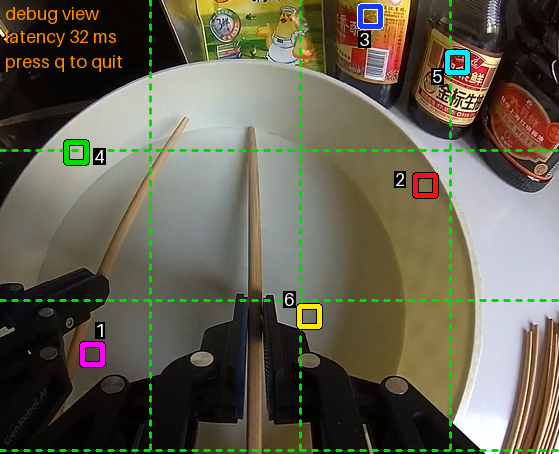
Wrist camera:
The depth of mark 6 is 0.142 m.
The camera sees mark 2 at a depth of 0.114 m.
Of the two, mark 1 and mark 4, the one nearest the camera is mark 1.
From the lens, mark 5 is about 0.148 m away.
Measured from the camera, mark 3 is 0.151 m away.
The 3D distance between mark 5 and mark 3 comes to 0.070 m.
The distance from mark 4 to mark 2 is 0.235 m.
